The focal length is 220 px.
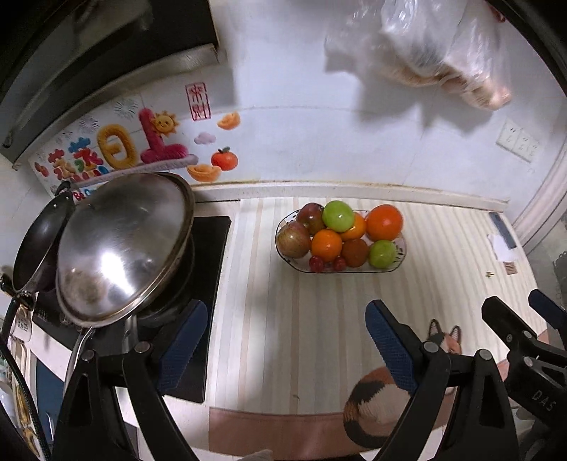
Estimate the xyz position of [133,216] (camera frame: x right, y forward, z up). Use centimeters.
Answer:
(-23.6, 27.7, 3.8)

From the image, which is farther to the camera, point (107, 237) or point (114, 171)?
point (114, 171)

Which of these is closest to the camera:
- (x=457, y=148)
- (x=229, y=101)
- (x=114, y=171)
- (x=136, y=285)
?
(x=136, y=285)

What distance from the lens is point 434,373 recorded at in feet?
0.176

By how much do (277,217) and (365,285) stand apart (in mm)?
244

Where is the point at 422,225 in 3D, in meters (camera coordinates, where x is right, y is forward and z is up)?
(0.355, 0.479, 0.041)

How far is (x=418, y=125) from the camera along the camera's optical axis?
0.350m

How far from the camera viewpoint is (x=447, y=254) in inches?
16.73

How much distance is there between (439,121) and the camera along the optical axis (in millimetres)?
328

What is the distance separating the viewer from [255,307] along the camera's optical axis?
374 millimetres

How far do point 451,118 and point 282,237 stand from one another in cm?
46.3

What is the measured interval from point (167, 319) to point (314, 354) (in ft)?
0.905

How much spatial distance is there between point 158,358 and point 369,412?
0.356 m

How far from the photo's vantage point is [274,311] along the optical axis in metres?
0.370

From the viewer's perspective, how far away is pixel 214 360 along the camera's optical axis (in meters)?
0.316

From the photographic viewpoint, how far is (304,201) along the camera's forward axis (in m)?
0.524

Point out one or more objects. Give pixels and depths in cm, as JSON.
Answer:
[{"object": "black cooktop", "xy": [209, 279], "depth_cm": 40.2}]

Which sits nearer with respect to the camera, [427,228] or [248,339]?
[248,339]
